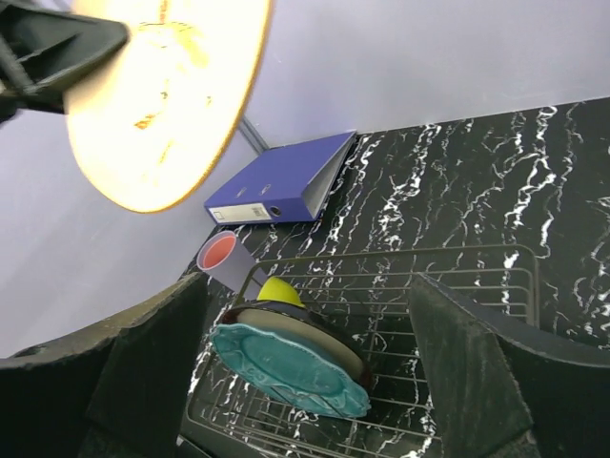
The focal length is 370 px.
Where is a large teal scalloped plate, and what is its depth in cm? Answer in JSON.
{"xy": [287, 366], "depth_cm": 47.9}
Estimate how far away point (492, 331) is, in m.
0.085
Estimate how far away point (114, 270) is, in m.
0.820
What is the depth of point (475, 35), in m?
0.628
